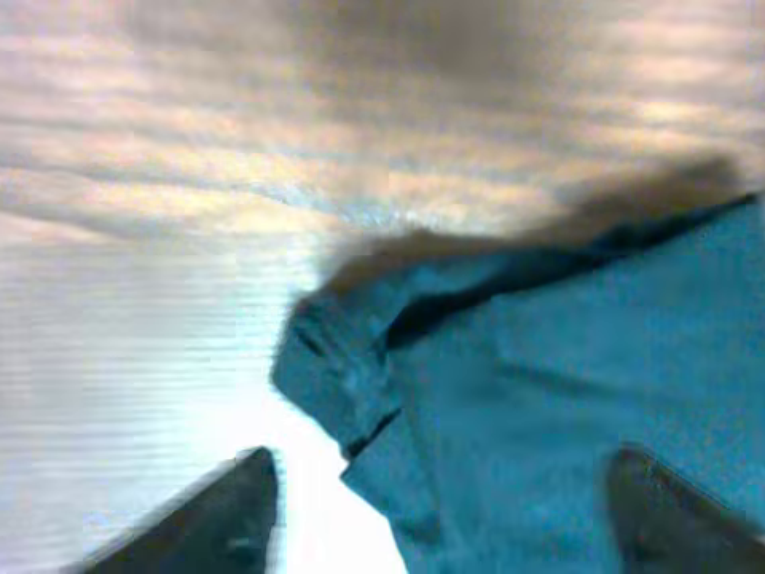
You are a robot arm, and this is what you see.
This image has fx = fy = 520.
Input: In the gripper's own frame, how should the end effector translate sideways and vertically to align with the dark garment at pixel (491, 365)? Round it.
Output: Right 1 inch, down 2 inches
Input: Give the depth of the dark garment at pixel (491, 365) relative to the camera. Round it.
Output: 8 inches
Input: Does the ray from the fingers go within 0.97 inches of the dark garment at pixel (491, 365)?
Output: No
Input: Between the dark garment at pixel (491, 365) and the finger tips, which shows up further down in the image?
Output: The finger tips
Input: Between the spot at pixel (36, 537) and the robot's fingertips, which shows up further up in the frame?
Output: The robot's fingertips
